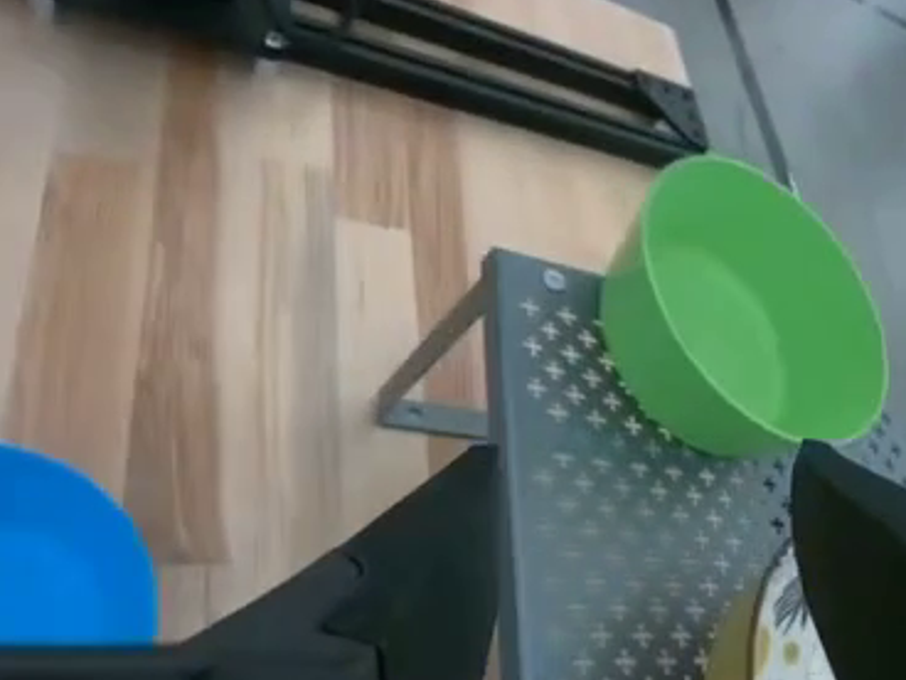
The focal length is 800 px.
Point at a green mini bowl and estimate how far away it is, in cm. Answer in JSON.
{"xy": [739, 314], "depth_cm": 33.0}
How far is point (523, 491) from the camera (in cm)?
24.7
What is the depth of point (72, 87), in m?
0.377
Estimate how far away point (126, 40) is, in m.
0.403
